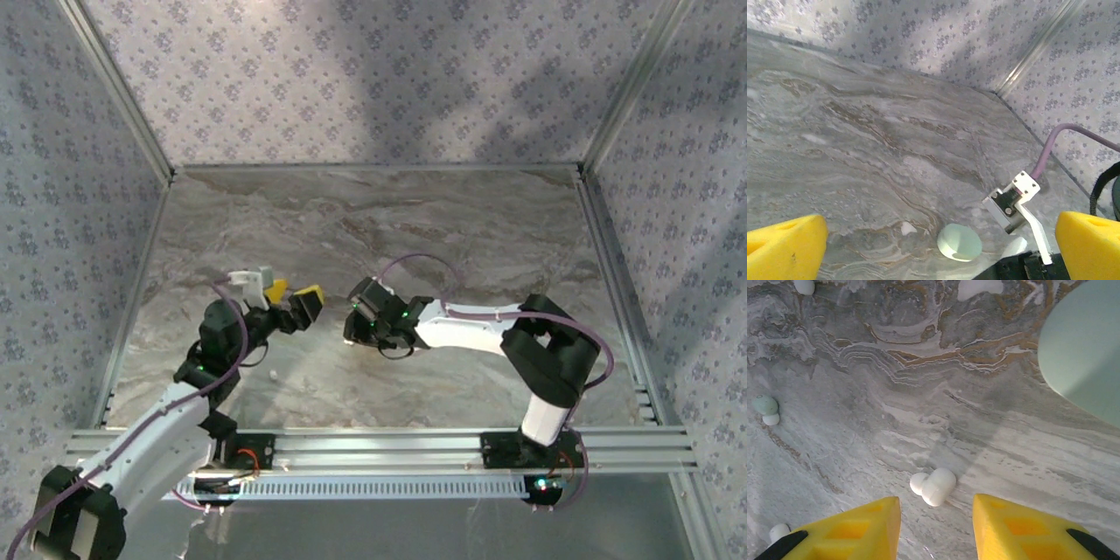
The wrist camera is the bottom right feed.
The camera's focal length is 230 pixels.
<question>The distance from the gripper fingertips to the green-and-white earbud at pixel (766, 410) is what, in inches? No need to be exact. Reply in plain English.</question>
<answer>The straight-line distance between the gripper tips and the green-and-white earbud at pixel (766, 410) is 7 inches.</answer>
